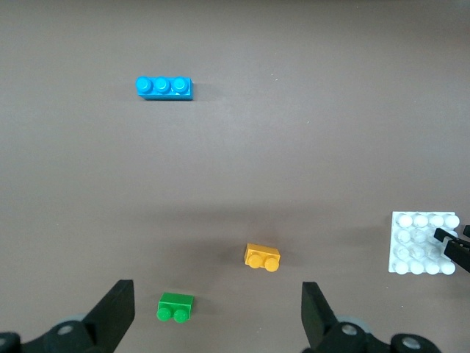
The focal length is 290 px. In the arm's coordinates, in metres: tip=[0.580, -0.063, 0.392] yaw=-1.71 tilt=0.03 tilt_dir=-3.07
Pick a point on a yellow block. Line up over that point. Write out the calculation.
Yellow block: pixel (261, 257)
Spot straight below the gripper: (230, 186)
Error right in the picture ~ 0.056 m
Error up in the picture ~ -0.127 m
Picture right, in the arm's axes = (cos(yaw), sin(yaw)) = (cos(-1.71), sin(-1.71)) = (-0.139, -0.990)
Picture up, in the arm's axes = (-sin(yaw), cos(yaw)) = (0.990, -0.139)
Move = error right * picture right + error up * picture up = 0.056 * (-0.139, -0.990) + (-0.127) * (0.990, -0.139) = (-0.134, -0.038) m
Goal = tip + move = (0.580, -0.063) + (-0.134, -0.038) = (0.446, -0.101) m
Length of the move = sqrt((-0.134)**2 + (-0.038)**2) = 0.139 m
Lined up already (within 0.02 m)? 0.139 >= 0.02, so no
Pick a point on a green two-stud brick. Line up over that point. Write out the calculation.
Green two-stud brick: pixel (175, 305)
Spot straight below the gripper: (230, 186)
Error right in the picture ~ -0.110 m
Error up in the picture ~ -0.218 m
Picture right, in the arm's axes = (cos(yaw), sin(yaw)) = (cos(-1.71), sin(-1.71)) = (-0.139, -0.990)
Picture up, in the arm's axes = (-sin(yaw), cos(yaw)) = (0.990, -0.139)
Move = error right * picture right + error up * picture up = -0.110 * (-0.139, -0.990) + (-0.218) * (0.990, -0.139) = (-0.201, 0.139) m
Goal = tip + move = (0.580, -0.063) + (-0.201, 0.139) = (0.379, 0.076) m
Length of the move = sqrt((-0.201)**2 + 0.139**2) = 0.244 m
Lined up already (within 0.02 m)? 0.244 >= 0.02, so no
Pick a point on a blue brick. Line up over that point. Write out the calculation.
Blue brick: pixel (152, 88)
Spot straight below the gripper: (230, 186)
Error right in the picture ~ -0.133 m
Error up in the picture ~ 0.181 m
Picture right, in the arm's axes = (cos(yaw), sin(yaw)) = (cos(-1.71), sin(-1.71)) = (-0.139, -0.990)
Picture up, in the arm's axes = (-sin(yaw), cos(yaw)) = (0.990, -0.139)
Move = error right * picture right + error up * picture up = -0.133 * (-0.139, -0.990) + 0.181 * (0.990, -0.139) = (0.198, 0.107) m
Goal = tip + move = (0.580, -0.063) + (0.198, 0.107) = (0.778, 0.044) m
Length of the move = sqrt(0.198**2 + 0.107**2) = 0.225 m
Lined up already (within 0.02 m)? 0.225 >= 0.02, so no
